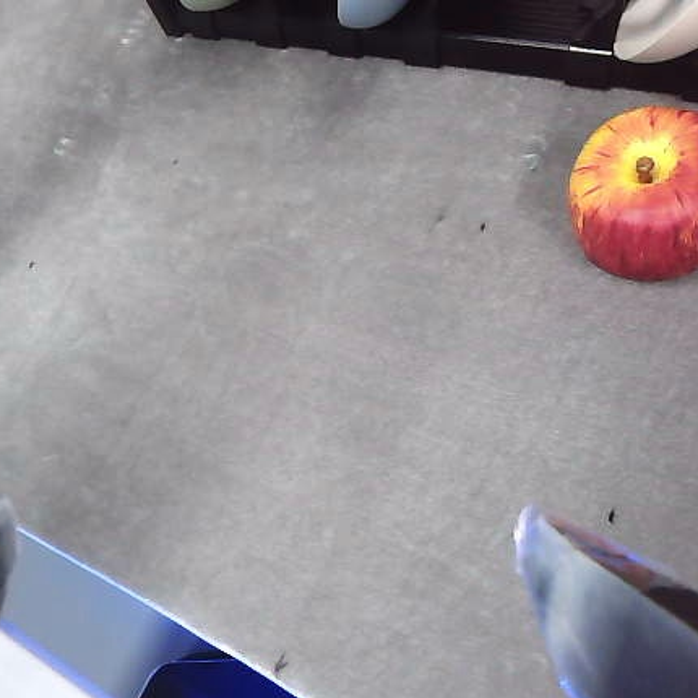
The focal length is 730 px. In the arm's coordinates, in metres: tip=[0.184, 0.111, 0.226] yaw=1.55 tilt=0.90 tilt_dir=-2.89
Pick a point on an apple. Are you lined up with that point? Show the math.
Apple: at (653, 190)
Going straight down, the gripper lands at: (425, 673)
Gap right in the picture: about 0.118 m
Gap up in the picture: about 0.177 m
Picture right, in the arm's axes = (cos(yaw), sin(yaw)) = (cos(1.55), sin(1.55)) = (0.021, 1.000)
Picture up, in the arm's axes = (-sin(yaw), cos(yaw)) = (-1.000, 0.021)
Move = gap right * picture right + gap up * picture up = 0.118 * (0.021, 1.000) + 0.177 * (-1.000, 0.021) = (-0.175, 0.122) m
Target = tip + move = (0.184, 0.111) + (-0.175, 0.122) = (0.009, 0.233) m
Length of the move = sqrt((-0.175)^2 + 0.122^2) = 0.213 m
Lined up (within 0.02 m)? 0.213 >= 0.02, so no
